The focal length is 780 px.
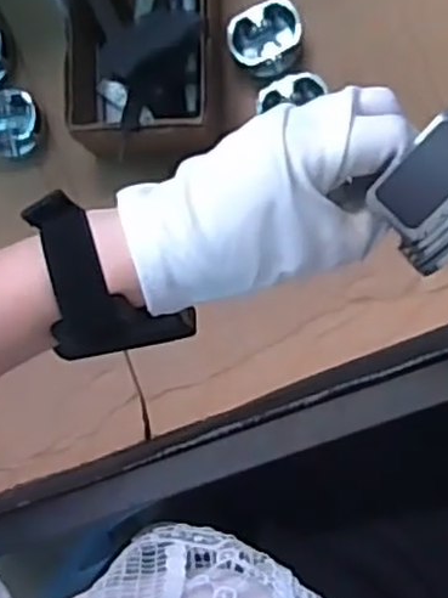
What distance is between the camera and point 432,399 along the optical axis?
402 mm

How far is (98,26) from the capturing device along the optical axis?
887 mm

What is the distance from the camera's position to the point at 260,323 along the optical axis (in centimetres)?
87.4

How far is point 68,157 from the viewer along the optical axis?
0.96m

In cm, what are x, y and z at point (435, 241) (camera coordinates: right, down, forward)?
(8.6, -2.2, 32.8)

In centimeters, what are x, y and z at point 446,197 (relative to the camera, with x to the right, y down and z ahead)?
(8.7, -3.9, 31.7)

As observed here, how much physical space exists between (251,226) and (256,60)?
0.59 m

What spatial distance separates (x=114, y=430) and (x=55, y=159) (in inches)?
13.23

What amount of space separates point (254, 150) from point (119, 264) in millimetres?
73

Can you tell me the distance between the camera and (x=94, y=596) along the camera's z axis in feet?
1.21

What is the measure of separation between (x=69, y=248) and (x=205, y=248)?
5.7 cm

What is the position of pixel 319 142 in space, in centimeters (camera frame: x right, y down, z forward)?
(3.8, -6.1, 32.1)

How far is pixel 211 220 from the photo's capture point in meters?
0.33

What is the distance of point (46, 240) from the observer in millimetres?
334

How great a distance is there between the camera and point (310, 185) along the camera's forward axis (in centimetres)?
32.4

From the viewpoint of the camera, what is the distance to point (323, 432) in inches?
15.86
